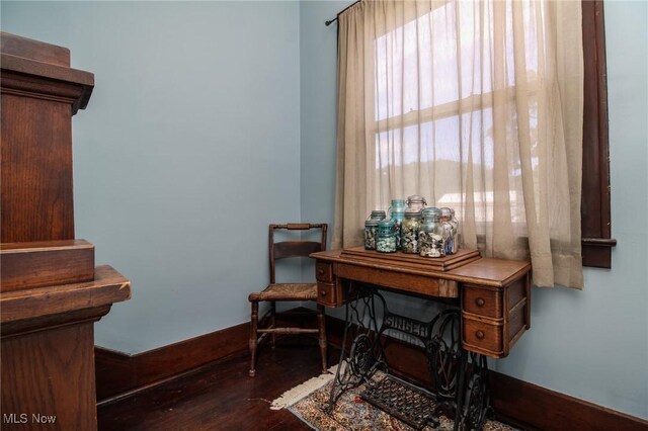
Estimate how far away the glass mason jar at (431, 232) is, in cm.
123.1
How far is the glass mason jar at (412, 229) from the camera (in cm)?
131.8
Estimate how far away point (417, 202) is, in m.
1.377
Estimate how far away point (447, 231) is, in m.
1.276
